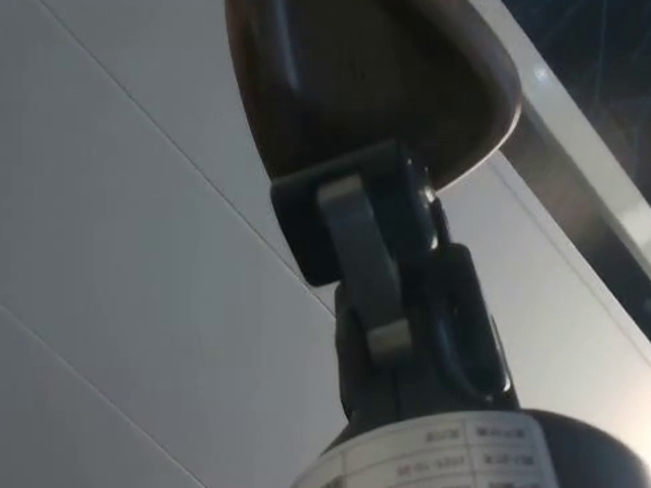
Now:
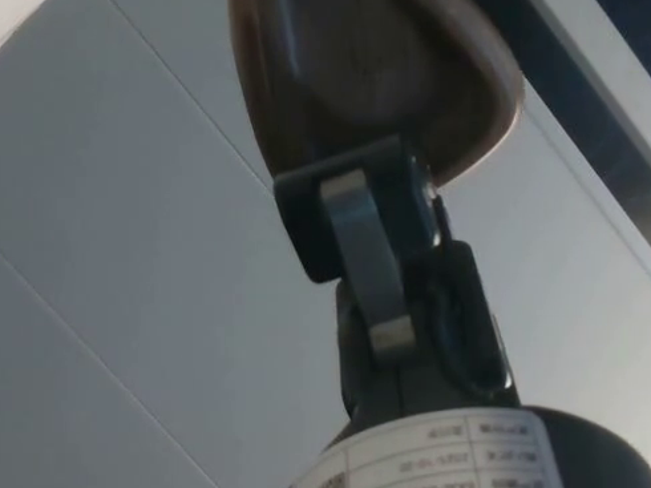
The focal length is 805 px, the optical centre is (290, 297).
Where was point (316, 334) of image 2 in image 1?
[222, 272]
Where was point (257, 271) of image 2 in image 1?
[160, 215]
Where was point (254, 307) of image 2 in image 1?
[160, 250]
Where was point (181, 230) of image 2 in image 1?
[82, 179]
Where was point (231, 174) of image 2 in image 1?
[128, 121]
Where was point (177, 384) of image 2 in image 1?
[89, 330]
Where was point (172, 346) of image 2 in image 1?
[81, 293]
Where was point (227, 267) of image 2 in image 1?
[131, 213]
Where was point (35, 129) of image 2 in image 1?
out of view
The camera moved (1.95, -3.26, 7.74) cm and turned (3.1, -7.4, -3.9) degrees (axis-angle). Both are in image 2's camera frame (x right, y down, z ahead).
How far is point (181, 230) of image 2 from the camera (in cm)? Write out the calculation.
Same point in image 1: (82, 179)
Lens distortion: small
Without the rotation = (82, 179) rotated by (-3.1, 7.4, 3.9) degrees = (198, 216)
Disparity in x = 198 - 181 = 17 px
Pixels from centre = 198 - 290 = -92 px
Depth = (focal length * move right - pixels from centre * move ahead) / disparity = (805 * 1.95 - (-92) * 7.74) / 17 = (1569.75 - (-712.08)) / 17 = 2281.83 / 17 = 134.2 cm
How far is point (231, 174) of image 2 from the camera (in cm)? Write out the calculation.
Same point in image 1: (128, 121)
Lens distortion: small
Without the rotation = (128, 121) rotated by (-3.1, 7.4, 3.9) degrees = (246, 162)
Disparity in x = 246 - 231 = 15 px
Pixels from centre = 246 - 290 = -44 px
Depth = (focal length * move right - pixels from centre * move ahead) / disparity = (805 * 1.95 - (-44) * 7.74) / 15 = (1569.75 - (-340.56)) / 15 = 1910.31 / 15 = 127.4 cm
